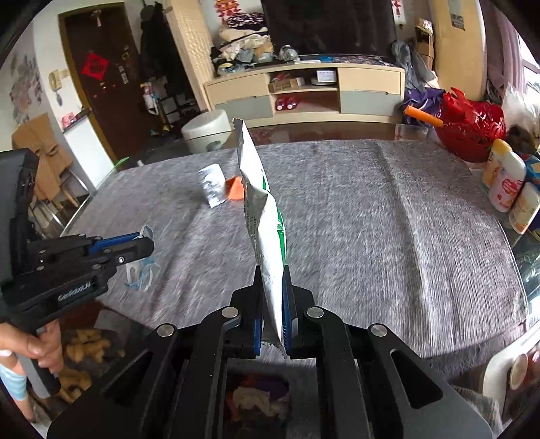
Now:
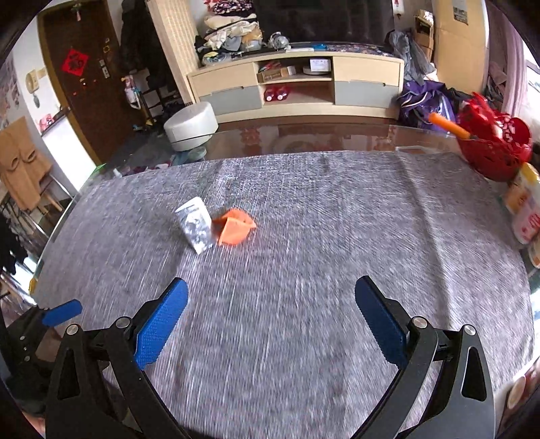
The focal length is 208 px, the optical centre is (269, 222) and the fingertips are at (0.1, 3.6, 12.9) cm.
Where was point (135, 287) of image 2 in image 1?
[158, 235]
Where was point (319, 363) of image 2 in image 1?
[298, 276]
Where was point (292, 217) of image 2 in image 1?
[284, 182]
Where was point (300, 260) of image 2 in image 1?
[288, 208]
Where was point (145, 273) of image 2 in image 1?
[167, 225]
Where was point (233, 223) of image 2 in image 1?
[240, 183]
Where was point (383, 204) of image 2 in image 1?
[358, 174]
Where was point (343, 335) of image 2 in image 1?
[317, 257]
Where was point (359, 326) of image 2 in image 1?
[331, 251]
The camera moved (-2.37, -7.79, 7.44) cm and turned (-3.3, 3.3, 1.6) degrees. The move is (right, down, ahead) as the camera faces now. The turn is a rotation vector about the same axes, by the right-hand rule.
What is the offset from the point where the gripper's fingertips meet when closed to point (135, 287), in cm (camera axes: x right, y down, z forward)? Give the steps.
In image 1: (158, 235)
Lens distortion: too large to triangulate
Estimated depth ≈ 22.5 cm
Right of the camera ≈ -17.7 cm
Down from the camera ≈ 8.7 cm
Offset = (right, down, depth) - fingertips = (-17.7, 8.7, 22.5) - (0.1, 3.6, 12.9) = (-17.8, 5.1, 9.6) cm
Between the fingers? no
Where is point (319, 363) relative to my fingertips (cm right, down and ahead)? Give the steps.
In image 1: (298, 276)
Lens distortion: too large to triangulate
Estimated depth ≈ 14.8 cm
Right of the camera ≈ 4.4 cm
Down from the camera ≈ 12.4 cm
Offset = (right, down, depth) - fingertips = (4.4, 12.4, 14.8) - (0.1, 3.6, 12.9) = (4.3, 8.8, 1.9) cm
Between the fingers? no
